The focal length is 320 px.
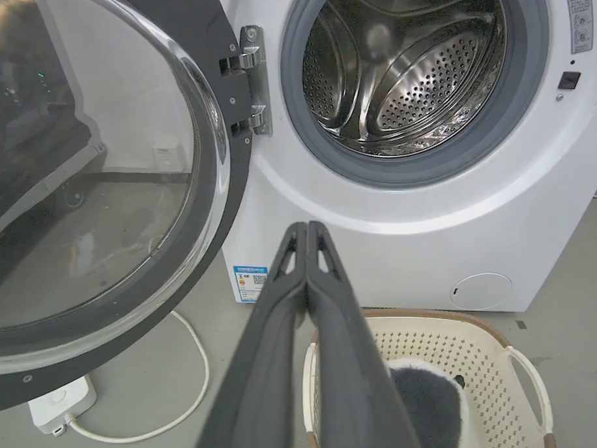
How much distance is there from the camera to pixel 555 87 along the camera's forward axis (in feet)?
1.245

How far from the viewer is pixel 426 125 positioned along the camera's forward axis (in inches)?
29.33

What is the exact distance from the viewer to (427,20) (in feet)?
2.127

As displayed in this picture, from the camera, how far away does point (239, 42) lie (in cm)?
39.5

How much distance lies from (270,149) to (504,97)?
0.337 metres

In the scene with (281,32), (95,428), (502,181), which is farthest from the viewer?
(95,428)

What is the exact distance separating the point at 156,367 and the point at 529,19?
31.36 inches

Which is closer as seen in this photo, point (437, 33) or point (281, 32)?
point (281, 32)

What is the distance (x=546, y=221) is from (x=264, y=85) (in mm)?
482

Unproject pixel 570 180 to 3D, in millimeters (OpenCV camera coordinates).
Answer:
(398, -62, 435)

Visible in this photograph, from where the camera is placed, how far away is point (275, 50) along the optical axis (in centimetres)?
40.0

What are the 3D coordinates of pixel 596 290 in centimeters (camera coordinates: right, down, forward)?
(68.8, 15.6, 68.4)

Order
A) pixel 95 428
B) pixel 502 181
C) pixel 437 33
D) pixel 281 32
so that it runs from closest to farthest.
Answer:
pixel 281 32
pixel 502 181
pixel 95 428
pixel 437 33

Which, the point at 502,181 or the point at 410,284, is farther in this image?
the point at 410,284

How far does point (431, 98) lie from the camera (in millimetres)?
735

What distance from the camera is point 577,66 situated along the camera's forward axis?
360mm

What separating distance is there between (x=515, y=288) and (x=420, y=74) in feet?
1.667

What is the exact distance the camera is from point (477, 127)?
44.8 centimetres

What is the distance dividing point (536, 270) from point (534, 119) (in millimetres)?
289

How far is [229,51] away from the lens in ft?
1.144

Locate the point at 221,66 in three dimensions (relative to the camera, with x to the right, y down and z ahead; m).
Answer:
(-0.088, -0.179, 0.362)

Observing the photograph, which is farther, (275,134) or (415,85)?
(415,85)

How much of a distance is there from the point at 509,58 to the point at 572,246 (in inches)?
26.13
